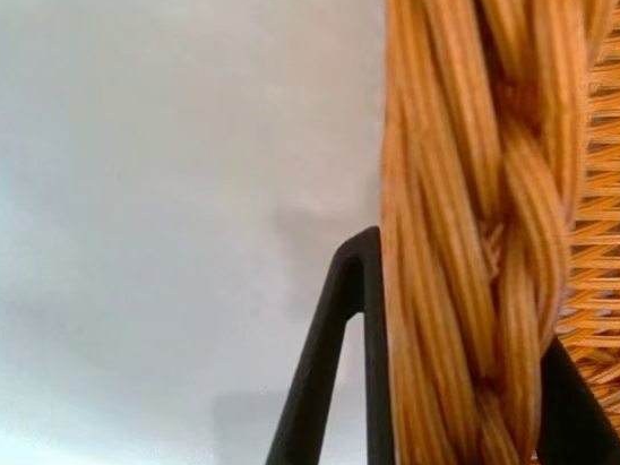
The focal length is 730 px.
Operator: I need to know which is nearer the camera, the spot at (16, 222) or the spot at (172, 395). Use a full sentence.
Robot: Depth-wise, of the spot at (16, 222) and the spot at (172, 395), the nearer is the spot at (16, 222).
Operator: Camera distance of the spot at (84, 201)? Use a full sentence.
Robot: The z-distance from the camera to the spot at (84, 201) is 14.4 cm.
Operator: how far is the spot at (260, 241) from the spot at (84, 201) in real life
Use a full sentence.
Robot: A string stretched from the spot at (84, 201) to the spot at (260, 241) would measure 3.6 cm.
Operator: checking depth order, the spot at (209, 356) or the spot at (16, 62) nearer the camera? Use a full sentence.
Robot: Comparing how far the spot at (209, 356) and the spot at (16, 62) are from the camera, the nearer is the spot at (16, 62).
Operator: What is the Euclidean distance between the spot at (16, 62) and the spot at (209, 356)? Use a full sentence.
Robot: The real-world distance between the spot at (16, 62) and the spot at (209, 356) is approximately 7.2 cm.
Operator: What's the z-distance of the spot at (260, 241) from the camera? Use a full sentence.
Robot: In camera coordinates, the spot at (260, 241) has a depth of 15.7 cm.
